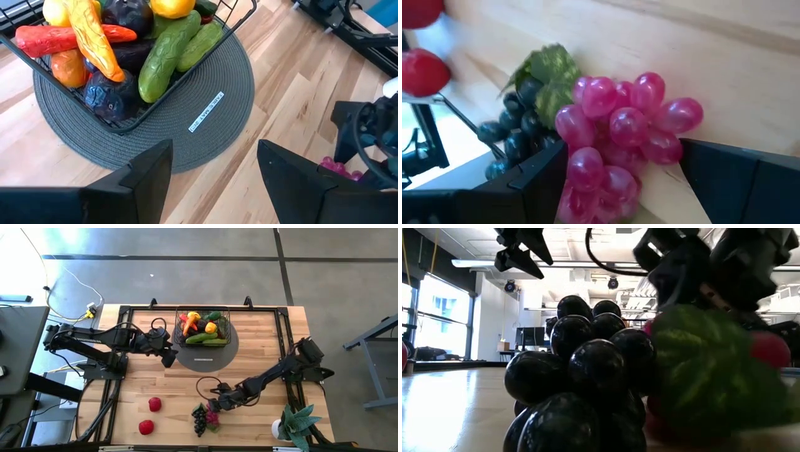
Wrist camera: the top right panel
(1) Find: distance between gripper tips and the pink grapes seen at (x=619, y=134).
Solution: 0.7 inches
